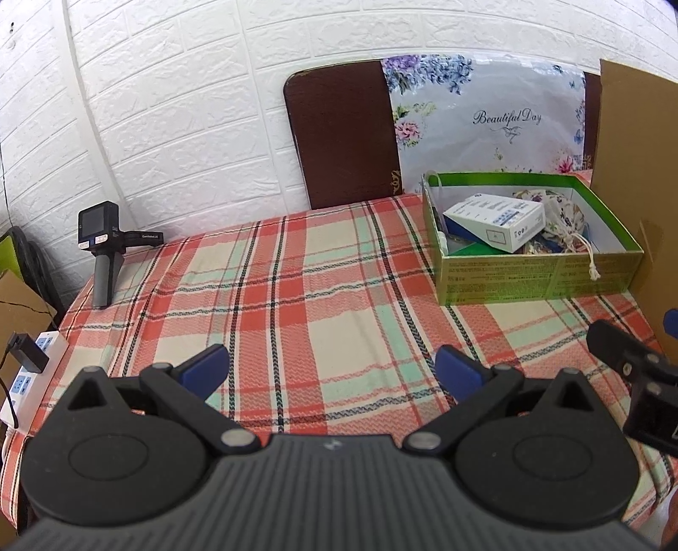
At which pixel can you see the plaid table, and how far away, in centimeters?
(297, 297), 38.3 centimeters

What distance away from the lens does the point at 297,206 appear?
1.905 ft

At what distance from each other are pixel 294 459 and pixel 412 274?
0.343 m

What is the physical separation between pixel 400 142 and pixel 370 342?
0.356 meters

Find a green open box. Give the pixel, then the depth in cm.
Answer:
(538,274), 28.3 cm

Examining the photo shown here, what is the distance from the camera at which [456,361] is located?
11.5cm

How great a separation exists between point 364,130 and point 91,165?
20.76 inches

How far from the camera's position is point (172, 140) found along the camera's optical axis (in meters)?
0.476

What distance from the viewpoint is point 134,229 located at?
0.560m

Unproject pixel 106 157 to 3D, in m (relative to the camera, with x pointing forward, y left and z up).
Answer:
(0.467, 0.429, 0.223)

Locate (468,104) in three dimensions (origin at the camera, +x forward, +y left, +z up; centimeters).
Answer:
(46.2, -24.3, 29.7)

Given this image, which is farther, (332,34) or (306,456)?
(332,34)

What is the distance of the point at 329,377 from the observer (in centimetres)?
28.8

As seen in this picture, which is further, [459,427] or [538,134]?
[538,134]

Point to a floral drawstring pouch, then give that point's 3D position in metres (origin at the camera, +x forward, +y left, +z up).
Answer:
(564,214), at (0.300, -0.281, 0.071)

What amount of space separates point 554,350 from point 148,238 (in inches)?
24.91

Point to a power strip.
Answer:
[26,373]

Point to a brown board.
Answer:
[343, 136]

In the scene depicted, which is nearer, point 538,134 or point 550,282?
point 550,282

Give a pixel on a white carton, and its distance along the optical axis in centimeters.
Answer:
(496, 223), 30.7 centimeters

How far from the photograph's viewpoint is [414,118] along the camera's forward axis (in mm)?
475

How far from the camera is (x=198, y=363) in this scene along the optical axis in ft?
0.364

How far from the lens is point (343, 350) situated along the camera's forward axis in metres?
0.310
